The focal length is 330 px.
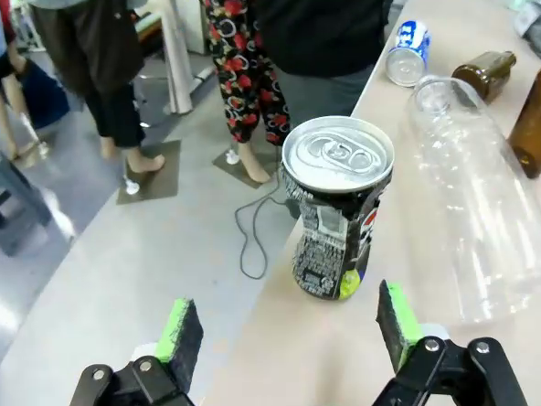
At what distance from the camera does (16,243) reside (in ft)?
4.347

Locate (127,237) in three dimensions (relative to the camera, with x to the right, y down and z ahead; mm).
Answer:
(-613, 144, 1326)

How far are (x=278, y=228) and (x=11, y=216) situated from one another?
1.408 m

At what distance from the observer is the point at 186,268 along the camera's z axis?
122.4cm

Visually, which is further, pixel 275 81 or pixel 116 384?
pixel 275 81

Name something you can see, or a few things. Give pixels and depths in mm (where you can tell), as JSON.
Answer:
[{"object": "clear plastic bottle", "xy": [477, 208]}, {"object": "dark can", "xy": [337, 155], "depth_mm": 147}]

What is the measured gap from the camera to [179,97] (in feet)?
5.963

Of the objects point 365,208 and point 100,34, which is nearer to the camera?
point 365,208

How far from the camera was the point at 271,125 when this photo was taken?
52.22 inches

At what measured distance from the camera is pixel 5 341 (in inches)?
39.47

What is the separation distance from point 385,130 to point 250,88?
86.9 centimetres

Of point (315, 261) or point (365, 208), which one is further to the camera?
point (315, 261)

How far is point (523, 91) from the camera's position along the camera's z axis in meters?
0.379

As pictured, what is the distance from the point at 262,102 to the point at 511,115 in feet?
3.260

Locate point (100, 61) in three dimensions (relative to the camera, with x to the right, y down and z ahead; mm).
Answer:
(-586, -490, 966)

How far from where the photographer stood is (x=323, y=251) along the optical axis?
0.607ft

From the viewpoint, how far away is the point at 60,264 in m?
1.250

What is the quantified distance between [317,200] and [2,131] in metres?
2.248
